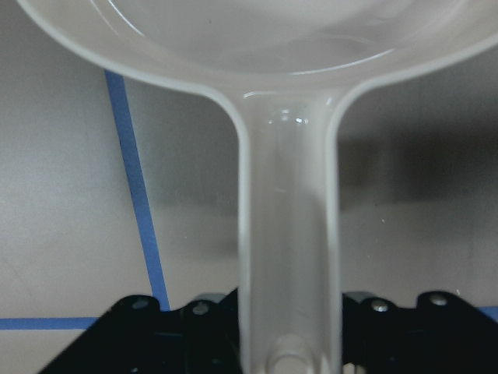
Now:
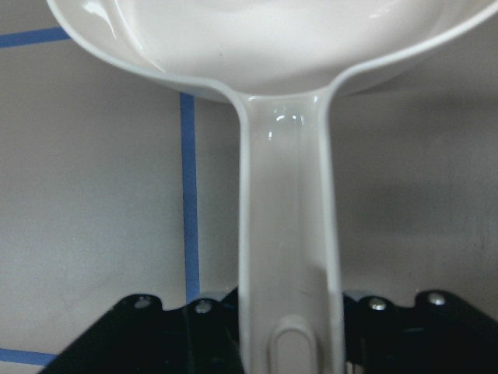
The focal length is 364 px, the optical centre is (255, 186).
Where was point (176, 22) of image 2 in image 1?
out of view
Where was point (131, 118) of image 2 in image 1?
[37, 51]
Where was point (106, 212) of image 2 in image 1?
[33, 168]
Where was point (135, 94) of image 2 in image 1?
hidden
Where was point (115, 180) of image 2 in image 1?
[35, 130]
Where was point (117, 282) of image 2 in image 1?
[65, 243]
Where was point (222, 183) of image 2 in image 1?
[163, 125]
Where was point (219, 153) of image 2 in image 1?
[153, 89]
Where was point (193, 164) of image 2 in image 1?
[124, 103]
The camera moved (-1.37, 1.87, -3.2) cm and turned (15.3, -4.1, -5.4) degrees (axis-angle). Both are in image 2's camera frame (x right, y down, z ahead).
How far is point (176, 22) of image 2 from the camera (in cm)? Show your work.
In image 1: out of view, so can't triangulate
Depth by eye ≈ 19.6 cm
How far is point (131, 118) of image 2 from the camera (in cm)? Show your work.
In image 1: (37, 51)
Lens distortion: small
With the camera's turn undone = (37, 51) rotated by (-15.3, 4.1, 5.4) degrees = (91, 140)
Parallax in x = 91 - 131 = -40 px
Pixels from centre = 91 - 255 = -164 px
Depth = (focal length · move right - pixels from centre · move ahead) / parallax = (364 · (-1.37) - (-164) · (-3.2)) / (-40) = (-498.68 - 524.8) / (-40) = -1023.48 / (-40) = 25.6 cm
